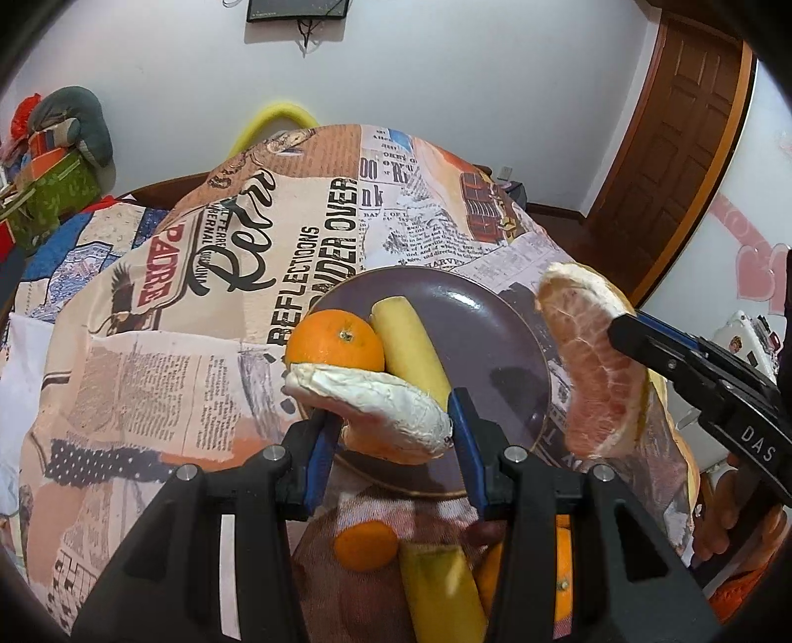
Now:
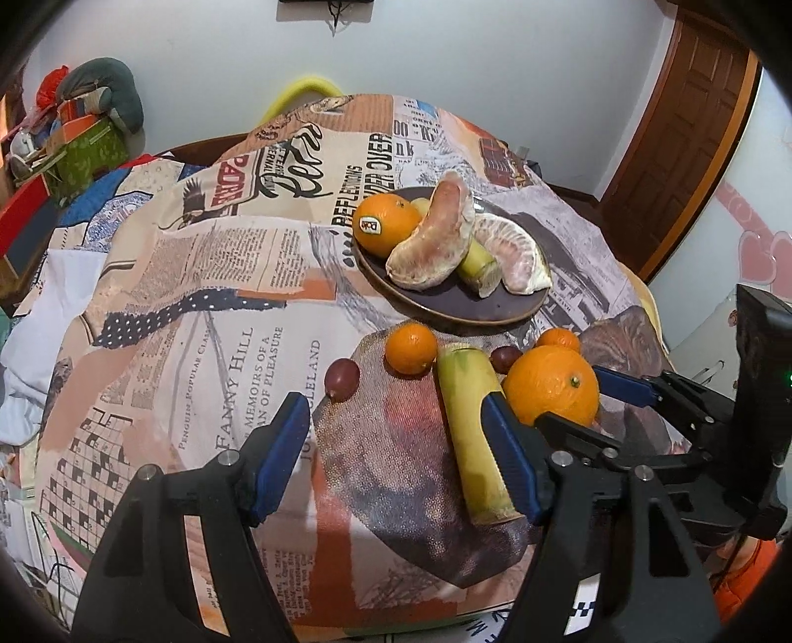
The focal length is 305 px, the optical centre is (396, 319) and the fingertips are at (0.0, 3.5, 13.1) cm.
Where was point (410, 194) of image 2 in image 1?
[368, 292]
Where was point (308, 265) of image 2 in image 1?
[239, 414]
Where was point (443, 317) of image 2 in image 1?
[403, 491]
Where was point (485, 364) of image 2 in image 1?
[456, 566]
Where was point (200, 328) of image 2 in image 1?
[131, 502]
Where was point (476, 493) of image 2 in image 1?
out of view
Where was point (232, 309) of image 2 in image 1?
[158, 481]
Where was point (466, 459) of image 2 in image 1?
out of view
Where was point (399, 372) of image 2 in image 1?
[352, 569]
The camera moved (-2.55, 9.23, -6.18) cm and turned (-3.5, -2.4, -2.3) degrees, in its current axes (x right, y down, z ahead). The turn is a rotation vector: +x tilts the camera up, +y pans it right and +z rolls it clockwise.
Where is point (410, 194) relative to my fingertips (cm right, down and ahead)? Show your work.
Match in image 1: (368, 292)
Lens distortion: too large to triangulate
Depth ≈ 32.0 cm
Right of the camera ≈ 1.5 cm
Down from the camera ≈ -13.9 cm
Offset = (right, down, depth) - fingertips = (1.5, -13.9, 32.0) - (0.0, 3.5, 13.1) = (1.5, -17.4, 18.9) cm
Between the fingers? no
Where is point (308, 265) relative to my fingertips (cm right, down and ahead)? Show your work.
Match in image 1: (239, 414)
Lens distortion: too large to triangulate
Depth ≈ 24.4 cm
Right of the camera ≈ -7.4 cm
Down from the camera ≈ -4.5 cm
Offset = (right, down, depth) - fingertips = (-7.4, -4.5, 24.4) - (0.0, 3.5, 13.1) = (-7.4, -8.0, 11.3) cm
Between the fingers? no
